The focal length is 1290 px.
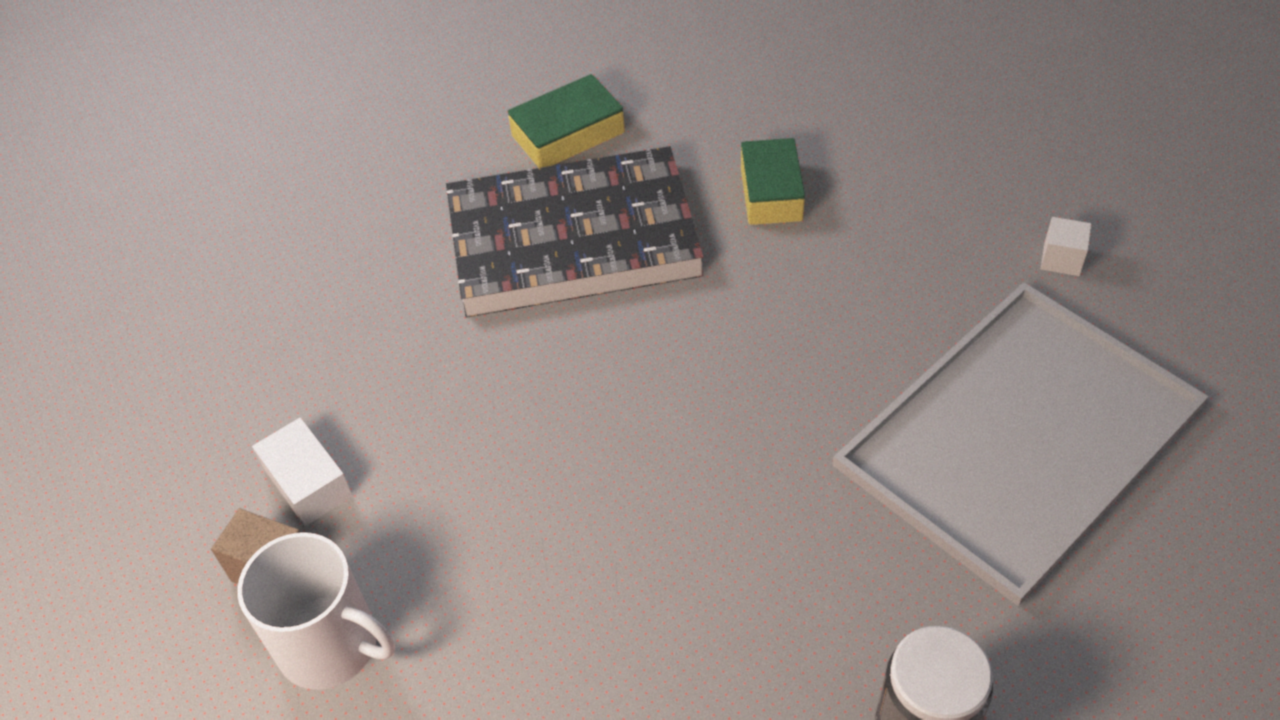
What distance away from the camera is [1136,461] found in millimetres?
1171

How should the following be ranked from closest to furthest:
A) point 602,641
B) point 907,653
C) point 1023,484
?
point 907,653 < point 602,641 < point 1023,484

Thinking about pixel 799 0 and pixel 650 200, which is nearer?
pixel 650 200

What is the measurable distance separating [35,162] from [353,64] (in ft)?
1.26

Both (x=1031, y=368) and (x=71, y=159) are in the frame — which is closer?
(x=1031, y=368)

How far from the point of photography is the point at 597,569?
1.14 m

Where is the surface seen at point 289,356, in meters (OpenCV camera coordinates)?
(-0.354, -0.004, 1.301)

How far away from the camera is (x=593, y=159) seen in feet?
4.63

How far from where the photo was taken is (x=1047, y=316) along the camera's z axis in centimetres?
128.0

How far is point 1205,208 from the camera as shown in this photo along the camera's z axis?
4.469 ft

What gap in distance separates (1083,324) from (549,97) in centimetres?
63.2

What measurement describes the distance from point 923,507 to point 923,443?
69mm

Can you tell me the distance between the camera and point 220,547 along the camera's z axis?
1.10 metres

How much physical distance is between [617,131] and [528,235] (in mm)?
201

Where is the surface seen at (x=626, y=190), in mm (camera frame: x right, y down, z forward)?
(-14, -181, 1380)

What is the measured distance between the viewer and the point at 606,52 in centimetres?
157.0

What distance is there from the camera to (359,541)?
1164mm
